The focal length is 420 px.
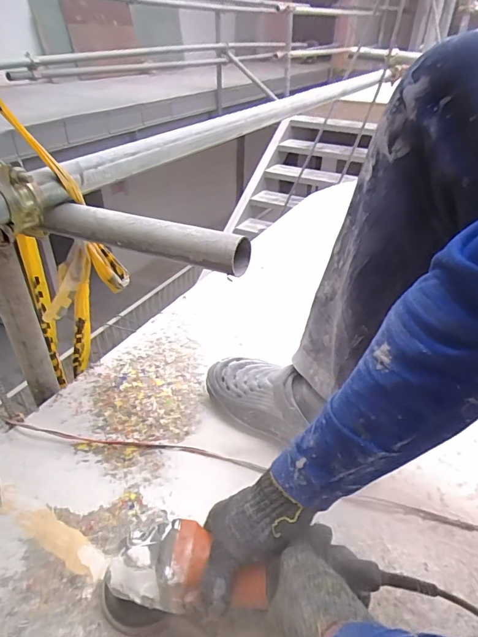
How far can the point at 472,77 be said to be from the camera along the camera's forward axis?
34.7 cm

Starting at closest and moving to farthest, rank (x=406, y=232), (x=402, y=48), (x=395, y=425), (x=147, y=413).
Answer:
(x=395, y=425) → (x=406, y=232) → (x=147, y=413) → (x=402, y=48)

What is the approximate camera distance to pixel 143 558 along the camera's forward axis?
0.43 metres

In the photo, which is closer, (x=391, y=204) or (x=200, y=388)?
(x=391, y=204)

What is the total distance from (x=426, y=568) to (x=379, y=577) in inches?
5.54

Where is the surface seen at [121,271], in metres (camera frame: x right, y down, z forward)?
(-0.189, -0.076, 0.664)

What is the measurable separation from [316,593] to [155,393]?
44.5cm

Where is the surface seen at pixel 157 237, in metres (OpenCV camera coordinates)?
(-0.098, -0.097, 0.496)

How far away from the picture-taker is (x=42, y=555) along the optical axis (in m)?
0.50

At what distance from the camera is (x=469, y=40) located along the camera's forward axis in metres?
0.35

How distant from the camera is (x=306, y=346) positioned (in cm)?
57.6

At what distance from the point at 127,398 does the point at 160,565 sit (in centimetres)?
34.7

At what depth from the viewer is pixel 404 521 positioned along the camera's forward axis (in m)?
0.55

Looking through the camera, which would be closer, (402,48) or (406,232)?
(406,232)

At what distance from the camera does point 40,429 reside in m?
0.63

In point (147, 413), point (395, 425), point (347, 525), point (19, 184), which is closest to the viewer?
point (395, 425)

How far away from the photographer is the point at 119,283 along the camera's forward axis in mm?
650

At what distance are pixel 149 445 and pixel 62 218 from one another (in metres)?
0.35

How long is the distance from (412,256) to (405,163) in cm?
9.2

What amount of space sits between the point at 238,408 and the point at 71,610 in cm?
32.4

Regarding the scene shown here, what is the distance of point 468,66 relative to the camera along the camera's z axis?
349mm

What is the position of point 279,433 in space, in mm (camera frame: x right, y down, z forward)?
(62, 175, 632)

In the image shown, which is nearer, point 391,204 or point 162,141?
point 391,204
